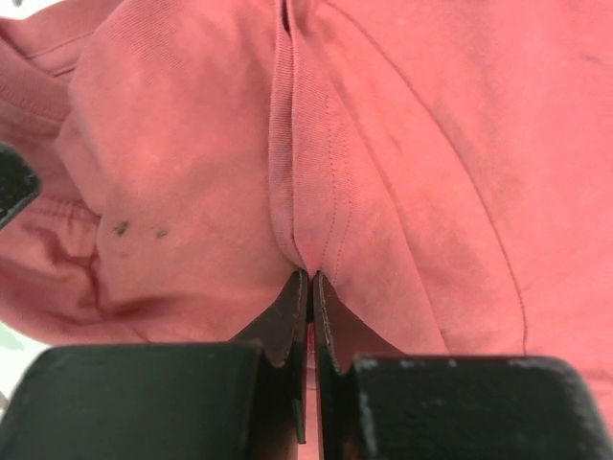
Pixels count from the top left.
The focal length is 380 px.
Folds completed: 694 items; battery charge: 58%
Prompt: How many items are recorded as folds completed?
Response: 694 items

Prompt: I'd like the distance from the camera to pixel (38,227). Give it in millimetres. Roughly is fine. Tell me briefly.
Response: About 145 mm from the camera.

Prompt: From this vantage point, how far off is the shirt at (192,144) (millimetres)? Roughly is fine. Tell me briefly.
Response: Roughly 126 mm from the viewpoint.

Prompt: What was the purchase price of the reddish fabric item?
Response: The photo cannot show its price.

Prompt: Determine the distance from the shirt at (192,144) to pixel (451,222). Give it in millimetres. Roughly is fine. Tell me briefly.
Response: approx 107 mm

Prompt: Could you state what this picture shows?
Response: The picture shows a dark two-fingered gripper at a fold of coral-red fabric with visible stitching.

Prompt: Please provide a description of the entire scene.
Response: A coral-red piece of fabric, which appears to be a garment, fills most of the view and shows folds, stitched seams and a few small dark spots. Two dark gripper fingers extend from the bottom edge and meet at a fold in the cloth. A dark object protrudes from the left edge, and small areas of a pale surface are visible at the left corners.

